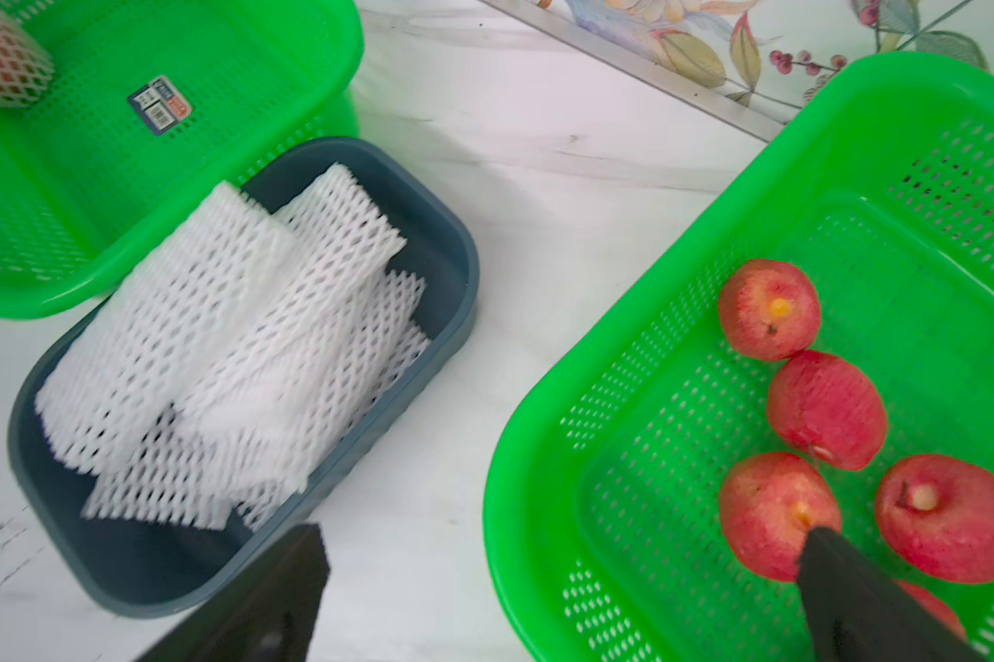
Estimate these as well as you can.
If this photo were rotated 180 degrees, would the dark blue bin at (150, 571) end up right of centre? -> Yes
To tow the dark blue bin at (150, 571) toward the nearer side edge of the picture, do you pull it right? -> No
